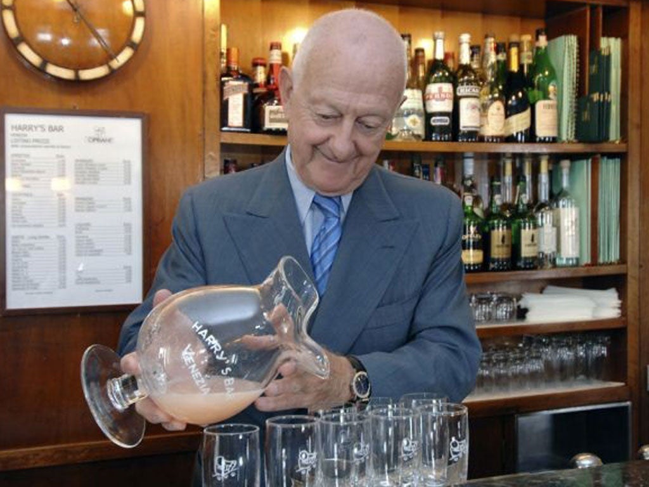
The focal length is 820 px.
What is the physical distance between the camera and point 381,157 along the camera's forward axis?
3.12 meters

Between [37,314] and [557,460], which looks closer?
[37,314]

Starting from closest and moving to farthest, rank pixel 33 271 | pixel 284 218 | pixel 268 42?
pixel 284 218 < pixel 33 271 < pixel 268 42

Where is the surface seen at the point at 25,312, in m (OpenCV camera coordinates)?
(-0.91, 0.21, 2.49)

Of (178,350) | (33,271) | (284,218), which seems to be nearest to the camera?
(178,350)

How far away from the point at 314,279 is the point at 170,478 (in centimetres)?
127

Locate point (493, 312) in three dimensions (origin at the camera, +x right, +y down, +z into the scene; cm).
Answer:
(65, 26, 314)

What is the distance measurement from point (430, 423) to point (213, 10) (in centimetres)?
186

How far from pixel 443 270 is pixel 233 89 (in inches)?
46.9

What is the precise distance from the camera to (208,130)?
2627 millimetres

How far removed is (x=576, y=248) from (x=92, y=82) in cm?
188

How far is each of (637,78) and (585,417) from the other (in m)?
1.33

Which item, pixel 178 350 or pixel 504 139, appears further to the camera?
pixel 504 139

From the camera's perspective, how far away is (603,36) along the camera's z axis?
325cm

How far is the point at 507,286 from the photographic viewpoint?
3328 mm

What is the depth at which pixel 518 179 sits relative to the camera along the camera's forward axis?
129 inches

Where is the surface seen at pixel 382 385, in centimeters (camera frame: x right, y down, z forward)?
(11, 26, 150)

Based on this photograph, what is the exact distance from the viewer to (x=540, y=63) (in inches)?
126

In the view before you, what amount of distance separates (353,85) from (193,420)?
684 mm

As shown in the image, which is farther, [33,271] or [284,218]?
[33,271]

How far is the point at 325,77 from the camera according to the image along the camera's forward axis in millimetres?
1521

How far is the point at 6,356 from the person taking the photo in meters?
2.50

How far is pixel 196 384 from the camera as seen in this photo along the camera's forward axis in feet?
3.61
